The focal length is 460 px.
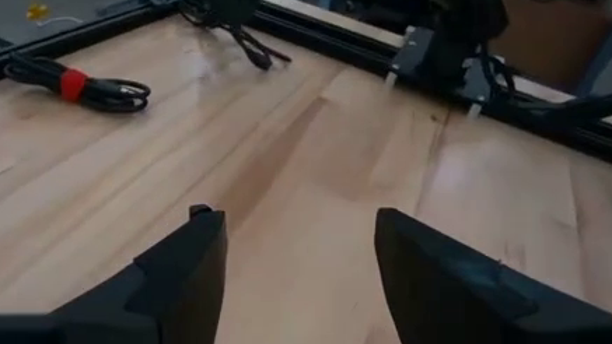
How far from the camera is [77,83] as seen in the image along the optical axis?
391mm

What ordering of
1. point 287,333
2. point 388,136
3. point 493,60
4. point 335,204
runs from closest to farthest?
point 287,333 → point 335,204 → point 388,136 → point 493,60

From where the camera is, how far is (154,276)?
0.07 metres

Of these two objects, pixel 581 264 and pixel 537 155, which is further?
pixel 537 155

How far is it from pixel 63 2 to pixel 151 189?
9.410 feet

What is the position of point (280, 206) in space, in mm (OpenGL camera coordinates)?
(-21, -27, -364)

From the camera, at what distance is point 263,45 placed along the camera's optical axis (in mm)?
613

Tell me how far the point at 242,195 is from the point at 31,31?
8.117 feet

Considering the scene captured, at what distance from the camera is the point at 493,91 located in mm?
593

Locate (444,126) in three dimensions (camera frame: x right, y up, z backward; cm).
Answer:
(16.1, 5.4, -54.5)

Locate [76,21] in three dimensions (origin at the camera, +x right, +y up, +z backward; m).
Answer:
(-1.318, 0.864, -2.454)

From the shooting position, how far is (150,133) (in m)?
0.40

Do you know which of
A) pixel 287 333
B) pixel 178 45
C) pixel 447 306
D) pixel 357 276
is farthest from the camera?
pixel 178 45

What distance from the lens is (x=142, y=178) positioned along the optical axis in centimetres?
34.8

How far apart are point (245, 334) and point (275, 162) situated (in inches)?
6.83

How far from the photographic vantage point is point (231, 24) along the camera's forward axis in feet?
1.45

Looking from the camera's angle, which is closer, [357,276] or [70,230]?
[70,230]

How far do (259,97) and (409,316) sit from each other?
42.5 cm

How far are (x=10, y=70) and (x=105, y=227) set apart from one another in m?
0.21

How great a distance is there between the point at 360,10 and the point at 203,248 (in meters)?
3.18

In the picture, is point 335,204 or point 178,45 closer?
point 335,204

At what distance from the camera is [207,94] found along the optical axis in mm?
472

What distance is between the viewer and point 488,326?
67mm
